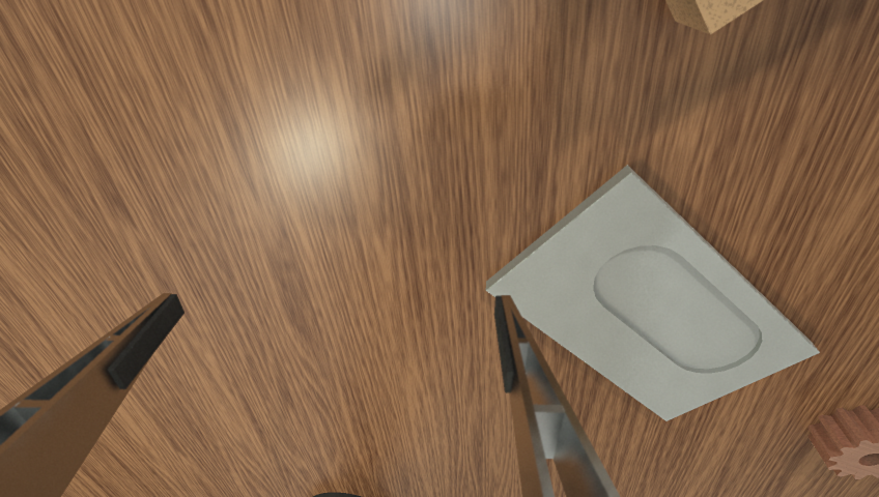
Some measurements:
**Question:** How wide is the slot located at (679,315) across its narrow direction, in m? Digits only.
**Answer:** 0.05

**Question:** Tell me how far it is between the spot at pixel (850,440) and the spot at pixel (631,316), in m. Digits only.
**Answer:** 0.16

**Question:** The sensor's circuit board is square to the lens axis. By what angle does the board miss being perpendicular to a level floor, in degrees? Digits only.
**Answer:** 55

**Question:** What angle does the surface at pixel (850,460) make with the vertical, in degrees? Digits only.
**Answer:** 90

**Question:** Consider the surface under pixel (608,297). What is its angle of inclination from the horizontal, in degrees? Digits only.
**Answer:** 0

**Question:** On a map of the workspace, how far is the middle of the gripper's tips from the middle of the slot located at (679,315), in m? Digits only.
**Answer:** 0.17

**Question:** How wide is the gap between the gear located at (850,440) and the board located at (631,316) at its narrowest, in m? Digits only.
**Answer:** 0.07

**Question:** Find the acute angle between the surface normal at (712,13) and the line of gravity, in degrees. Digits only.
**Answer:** 0

